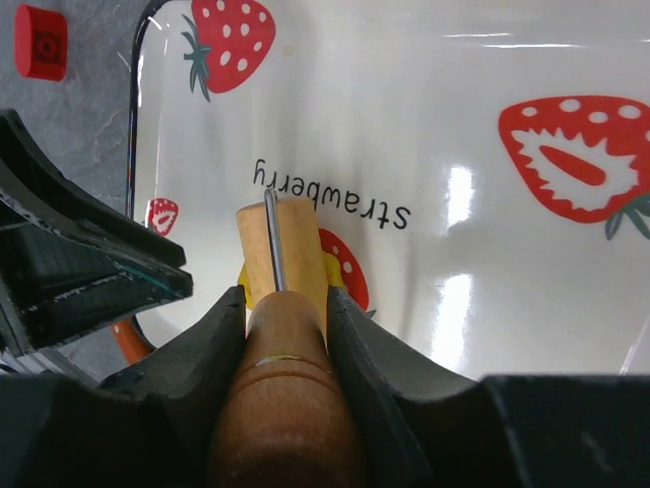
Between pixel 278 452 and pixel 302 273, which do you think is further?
pixel 302 273

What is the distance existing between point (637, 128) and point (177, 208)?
0.28 meters

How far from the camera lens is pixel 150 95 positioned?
1.041ft

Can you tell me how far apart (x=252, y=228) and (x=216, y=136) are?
10.7 centimetres

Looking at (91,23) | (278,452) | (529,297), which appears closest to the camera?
(278,452)

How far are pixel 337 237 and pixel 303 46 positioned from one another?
0.11 metres

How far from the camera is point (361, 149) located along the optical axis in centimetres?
23.0

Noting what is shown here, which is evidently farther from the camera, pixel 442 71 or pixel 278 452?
pixel 442 71

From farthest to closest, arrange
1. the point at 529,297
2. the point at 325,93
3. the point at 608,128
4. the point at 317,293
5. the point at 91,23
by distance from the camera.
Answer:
the point at 91,23 → the point at 325,93 → the point at 317,293 → the point at 529,297 → the point at 608,128

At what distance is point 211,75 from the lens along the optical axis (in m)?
0.28

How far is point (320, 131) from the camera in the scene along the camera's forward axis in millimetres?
243

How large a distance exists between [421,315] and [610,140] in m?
0.11

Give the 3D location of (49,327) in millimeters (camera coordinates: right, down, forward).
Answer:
(-132, 40, 200)

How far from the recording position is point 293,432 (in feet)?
0.25

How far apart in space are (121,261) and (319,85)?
5.45 inches

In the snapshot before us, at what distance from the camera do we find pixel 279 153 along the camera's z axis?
262 mm

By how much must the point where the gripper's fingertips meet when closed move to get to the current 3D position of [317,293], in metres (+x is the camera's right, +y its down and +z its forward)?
(0.008, 0.006, 0.067)

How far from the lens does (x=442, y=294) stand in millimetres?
216

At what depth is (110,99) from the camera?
1.204ft

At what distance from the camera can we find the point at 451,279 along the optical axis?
212mm

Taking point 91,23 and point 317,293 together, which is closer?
point 317,293

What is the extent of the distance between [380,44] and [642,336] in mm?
166

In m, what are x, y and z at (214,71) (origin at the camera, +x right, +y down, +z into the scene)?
(-0.072, -0.113, 0.282)

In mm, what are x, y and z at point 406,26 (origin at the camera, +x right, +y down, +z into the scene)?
(37, -101, 206)

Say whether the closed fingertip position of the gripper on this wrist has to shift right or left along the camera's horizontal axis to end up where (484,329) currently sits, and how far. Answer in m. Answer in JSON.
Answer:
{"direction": "right", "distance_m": 0.085}

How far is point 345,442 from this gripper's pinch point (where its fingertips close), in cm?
7.4

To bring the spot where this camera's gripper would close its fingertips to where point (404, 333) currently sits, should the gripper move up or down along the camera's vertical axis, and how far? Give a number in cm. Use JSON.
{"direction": "down", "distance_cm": 2.9}
